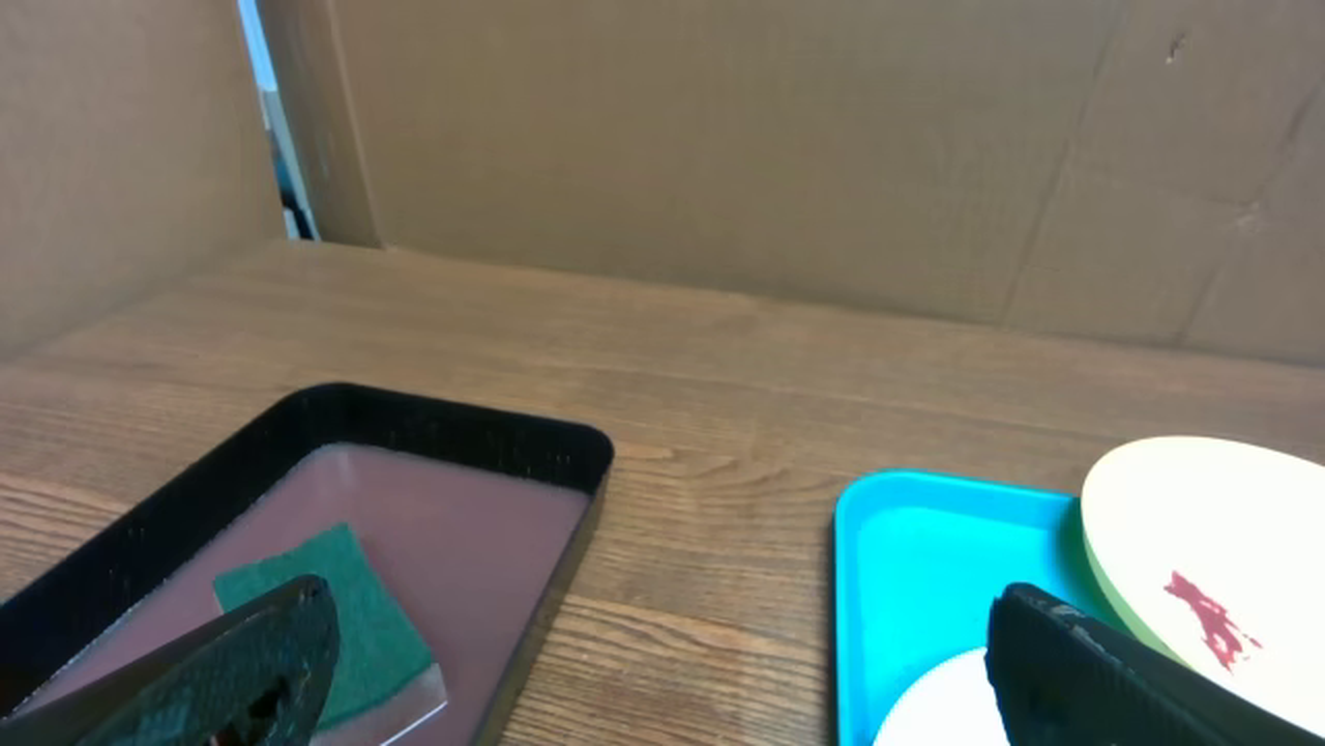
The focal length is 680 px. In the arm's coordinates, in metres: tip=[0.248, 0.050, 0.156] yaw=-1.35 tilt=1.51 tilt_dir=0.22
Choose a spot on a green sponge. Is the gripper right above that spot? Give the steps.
Green sponge: pixel (384, 651)
Where the gripper would land: below the image
Gap right in the image ~ -0.093 m
Gap up in the image ~ 0.096 m
Image right, in the arm's axes = (cos(yaw), sin(yaw)) = (cos(-1.35), sin(-1.35)) = (0.219, -0.976)
Image up, in the arm's axes = (-sin(yaw), cos(yaw)) = (0.976, 0.219)
Move = gap right * image right + gap up * image up = -0.093 * (0.219, -0.976) + 0.096 * (0.976, 0.219) = (0.073, 0.112) m
New position = tip + move = (0.248, 0.050) + (0.073, 0.112) = (0.321, 0.162) m
Distance to move = sqrt(0.073**2 + 0.112**2) = 0.134 m
Lined up (within 0.02 m)? 0.134 >= 0.02, so no
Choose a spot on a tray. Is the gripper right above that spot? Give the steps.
Tray: pixel (940, 537)
Where the gripper would land: below the image
Gap right in the image ~ 0.155 m
Gap up in the image ~ 0.196 m
Image right, in the arm's axes = (cos(yaw), sin(yaw)) = (cos(-1.35), sin(-1.35)) = (0.219, -0.976)
Image up, in the arm's axes = (-sin(yaw), cos(yaw)) = (0.976, 0.219)
Move = gap right * image right + gap up * image up = 0.155 * (0.219, -0.976) + 0.196 * (0.976, 0.219) = (0.225, -0.108) m
New position = tip + move = (0.248, 0.050) + (0.225, -0.108) = (0.473, -0.058) m
Distance to move = sqrt(0.225**2 + (-0.108)**2) = 0.250 m
Lined up (within 0.02 m)? 0.250 >= 0.02, so no
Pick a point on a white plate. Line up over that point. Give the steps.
White plate: pixel (1203, 506)
Where the gripper would land: below the image
Gap right in the image ~ 0.295 m
Gap up in the image ~ 0.205 m
Image right, in the arm's axes = (cos(yaw), sin(yaw)) = (cos(-1.35), sin(-1.35)) = (0.219, -0.976)
Image up, in the arm's axes = (-sin(yaw), cos(yaw)) = (0.976, 0.219)
Move = gap right * image right + gap up * image up = 0.295 * (0.219, -0.976) + 0.205 * (0.976, 0.219) = (0.265, -0.243) m
New position = tip + move = (0.248, 0.050) + (0.265, -0.243) = (0.513, -0.193) m
Distance to move = sqrt(0.265**2 + (-0.243)**2) = 0.360 m
Lined up before moving (within 0.02 m)? 0.360 >= 0.02, so no
